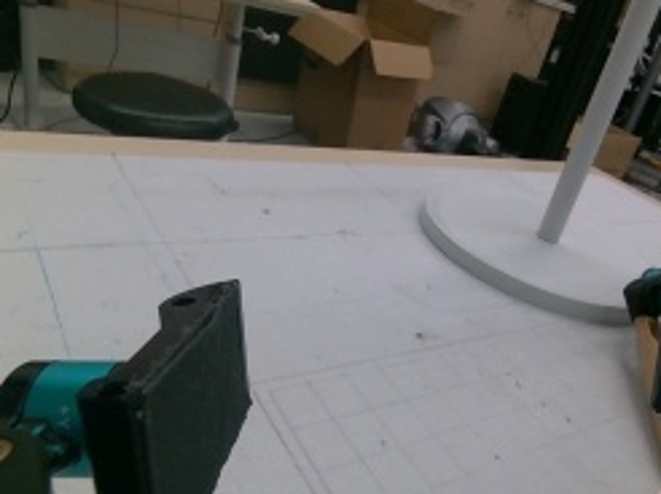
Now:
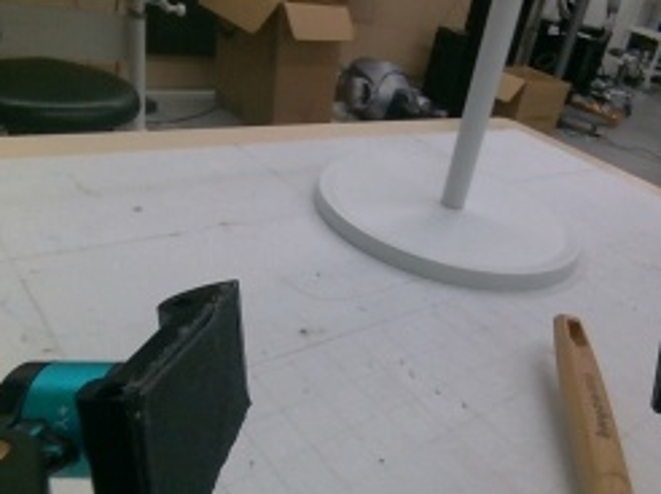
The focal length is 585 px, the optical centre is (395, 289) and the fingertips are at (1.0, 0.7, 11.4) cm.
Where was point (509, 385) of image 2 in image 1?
[608, 407]
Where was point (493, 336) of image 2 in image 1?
[591, 361]
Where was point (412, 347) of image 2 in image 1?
[517, 362]
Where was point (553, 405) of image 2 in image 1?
[650, 430]
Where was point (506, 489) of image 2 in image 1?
out of view
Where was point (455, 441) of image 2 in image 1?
[562, 450]
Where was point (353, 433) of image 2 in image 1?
[470, 430]
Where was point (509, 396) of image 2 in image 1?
[609, 417]
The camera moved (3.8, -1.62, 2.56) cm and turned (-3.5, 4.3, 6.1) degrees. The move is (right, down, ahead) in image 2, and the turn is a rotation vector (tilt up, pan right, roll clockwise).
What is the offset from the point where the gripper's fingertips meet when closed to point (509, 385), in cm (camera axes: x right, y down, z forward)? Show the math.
Same point in image 1: (608, 407)
Lens distortion: small
Corrected for the turn = (608, 407) rotated by (3.5, -4.3, -6.1) degrees = (567, 348)
Disparity in x = 567 − 509 = 58 px
Pixels from centre = 567 − 395 = 172 px
Depth = (focal length × move right − pixels from centre × move ahead) ÷ disparity = (585 × 3.8 − 172 × 2.56) ÷ 58 = (2223 − 440.32) ÷ 58 = 1782.68 ÷ 58 = 30.7 cm
Right of the camera = (x − centre x) × depth ÷ focal length = (509 − 395) × 30.7 ÷ 585 = 6.0 cm
Down from the camera = (y − centre y) × depth ÷ focal length = (385 − 289) × 30.7 ÷ 585 = 5.0 cm
From the fingertips = (right, down, depth) − fingertips = (6.0, 5.0, 30.7) − (1.0, 0.7, 11.4) = (5.0, 4.3, 19.3) cm
Would closing now pinch that exact spot? no
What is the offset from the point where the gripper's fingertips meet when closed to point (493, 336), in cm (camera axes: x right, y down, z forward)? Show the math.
Same point in image 1: (591, 361)
Lens distortion: small
Corrected for the turn = (591, 361) rotated by (3.5, -4.3, -6.1) degrees = (547, 305)
Disparity in x = 547 − 493 = 54 px
Pixels from centre = 547 − 395 = 152 px
Depth = (focal length × move right − pixels from centre × move ahead) ÷ disparity = (585 × 3.8 − 152 × 2.56) ÷ 54 = (2223 − 389.12) ÷ 54 = 1833.88 ÷ 54 = 34.0 cm
Right of the camera = (x − centre x) × depth ÷ focal length = (493 − 395) × 34.0 ÷ 585 = 5.7 cm
Down from the camera = (y − centre y) × depth ÷ focal length = (336 − 289) × 34.0 ÷ 585 = 2.7 cm
From the fingertips = (right, down, depth) − fingertips = (5.7, 2.7, 34.0) − (1.0, 0.7, 11.4) = (4.7, 2.0, 22.6) cm
Would closing now pinch that exact spot? no
